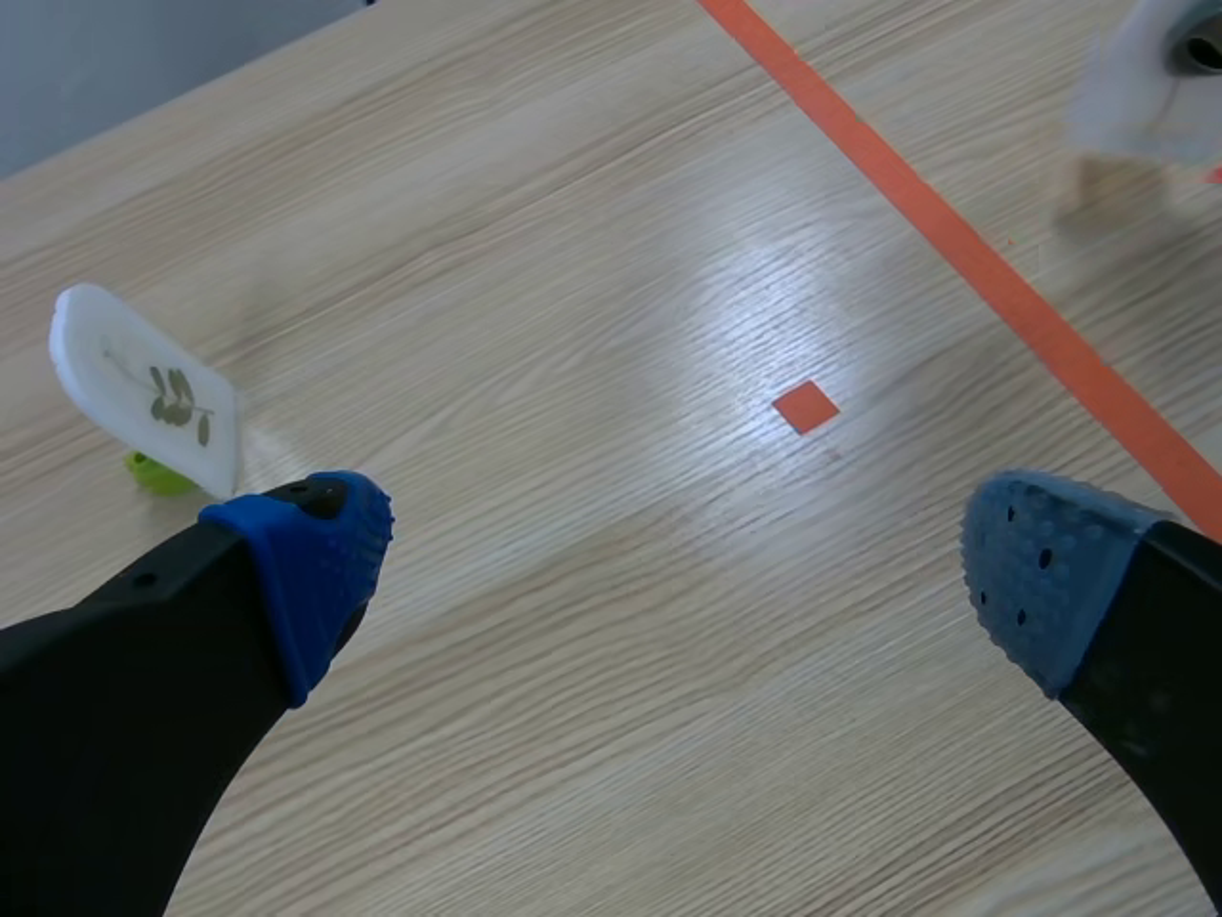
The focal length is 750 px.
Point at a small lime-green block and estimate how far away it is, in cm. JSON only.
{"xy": [163, 482], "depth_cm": 34.6}
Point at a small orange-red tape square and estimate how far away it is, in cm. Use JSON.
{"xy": [804, 405], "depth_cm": 31.5}
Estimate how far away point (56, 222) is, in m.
0.440
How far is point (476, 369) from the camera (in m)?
0.350
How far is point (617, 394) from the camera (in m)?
0.333
